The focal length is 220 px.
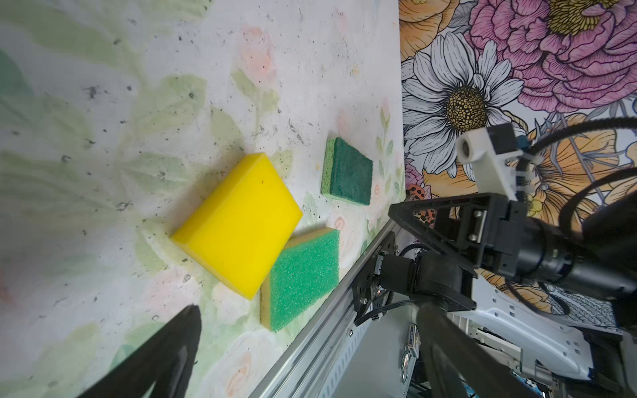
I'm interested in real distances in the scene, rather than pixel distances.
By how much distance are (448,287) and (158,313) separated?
0.362 metres

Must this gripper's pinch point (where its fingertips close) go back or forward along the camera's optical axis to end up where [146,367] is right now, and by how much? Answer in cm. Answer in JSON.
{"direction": "back", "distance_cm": 3.3}

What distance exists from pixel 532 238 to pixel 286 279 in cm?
23.8

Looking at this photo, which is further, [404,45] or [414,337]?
[414,337]

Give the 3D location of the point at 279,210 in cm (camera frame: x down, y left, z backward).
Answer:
(1.4, 2.8, -19.0)

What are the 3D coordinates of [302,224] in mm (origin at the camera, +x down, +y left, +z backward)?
(35, 11, -260)

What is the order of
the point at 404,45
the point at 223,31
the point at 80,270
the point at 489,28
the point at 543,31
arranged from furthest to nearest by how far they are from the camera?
the point at 404,45 → the point at 489,28 → the point at 543,31 → the point at 223,31 → the point at 80,270

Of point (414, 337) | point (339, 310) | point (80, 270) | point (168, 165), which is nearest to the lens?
point (80, 270)

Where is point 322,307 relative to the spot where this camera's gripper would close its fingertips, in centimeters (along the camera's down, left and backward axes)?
(9.7, -1.5, -21.0)

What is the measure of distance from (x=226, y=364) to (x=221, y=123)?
18.5cm

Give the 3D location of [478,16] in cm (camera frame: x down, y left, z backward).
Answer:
(-36.2, -36.6, -48.9)

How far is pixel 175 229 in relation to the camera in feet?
0.495

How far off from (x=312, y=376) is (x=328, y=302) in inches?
3.29

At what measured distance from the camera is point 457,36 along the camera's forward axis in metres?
0.519

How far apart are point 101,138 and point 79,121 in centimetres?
1.0

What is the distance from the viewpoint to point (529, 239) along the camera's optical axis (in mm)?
214

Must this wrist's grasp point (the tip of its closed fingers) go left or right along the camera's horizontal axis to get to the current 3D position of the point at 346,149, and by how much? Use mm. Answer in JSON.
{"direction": "right", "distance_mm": 46}

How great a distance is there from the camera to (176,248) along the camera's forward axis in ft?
0.500

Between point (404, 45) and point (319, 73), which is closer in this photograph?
point (319, 73)

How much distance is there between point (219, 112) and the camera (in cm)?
17.3

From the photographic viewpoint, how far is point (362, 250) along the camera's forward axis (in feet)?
1.296

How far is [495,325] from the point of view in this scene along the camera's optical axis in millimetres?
358

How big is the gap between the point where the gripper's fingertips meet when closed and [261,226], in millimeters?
93

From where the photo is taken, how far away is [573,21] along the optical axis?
41.7 cm

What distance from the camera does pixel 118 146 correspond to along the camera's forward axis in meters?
0.126

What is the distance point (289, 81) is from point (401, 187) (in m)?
0.438

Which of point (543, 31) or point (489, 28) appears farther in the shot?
point (489, 28)
